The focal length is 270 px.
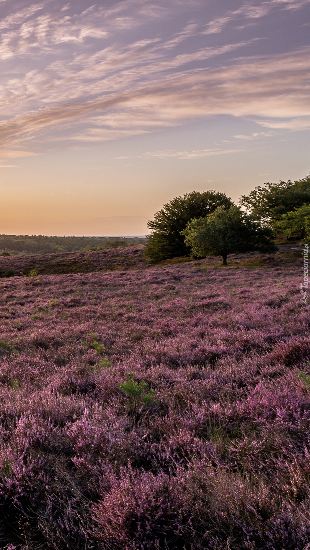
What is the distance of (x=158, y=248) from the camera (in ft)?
164

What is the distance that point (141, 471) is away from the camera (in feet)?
8.54

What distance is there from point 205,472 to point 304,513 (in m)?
0.79

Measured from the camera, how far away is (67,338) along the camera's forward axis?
360 inches

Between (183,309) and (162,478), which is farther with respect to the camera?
(183,309)

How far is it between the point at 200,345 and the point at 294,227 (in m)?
34.3

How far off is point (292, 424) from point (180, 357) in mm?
3079

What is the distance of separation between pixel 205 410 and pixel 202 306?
8959 mm

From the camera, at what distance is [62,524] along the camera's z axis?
2.06m

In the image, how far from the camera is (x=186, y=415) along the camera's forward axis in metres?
3.39

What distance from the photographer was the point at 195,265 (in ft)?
128

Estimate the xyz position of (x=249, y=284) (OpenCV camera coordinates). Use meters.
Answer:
(6.58, 0.68, 18.89)

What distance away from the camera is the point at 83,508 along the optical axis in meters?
2.20

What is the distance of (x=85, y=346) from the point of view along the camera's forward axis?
7891 millimetres

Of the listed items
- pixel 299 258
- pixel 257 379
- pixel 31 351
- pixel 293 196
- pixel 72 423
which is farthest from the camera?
pixel 293 196

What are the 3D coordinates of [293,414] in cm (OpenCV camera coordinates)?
(153, 155, 300)

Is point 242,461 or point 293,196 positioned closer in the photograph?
point 242,461

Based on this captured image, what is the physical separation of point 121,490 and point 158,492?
1.00 feet

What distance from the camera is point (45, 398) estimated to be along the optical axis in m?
4.11

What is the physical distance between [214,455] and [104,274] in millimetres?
30749

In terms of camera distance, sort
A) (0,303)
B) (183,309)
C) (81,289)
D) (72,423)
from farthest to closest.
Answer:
(81,289) > (0,303) > (183,309) > (72,423)

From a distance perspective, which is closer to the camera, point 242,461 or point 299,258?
point 242,461

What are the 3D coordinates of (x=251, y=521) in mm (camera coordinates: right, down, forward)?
(654, 1674, 1839)
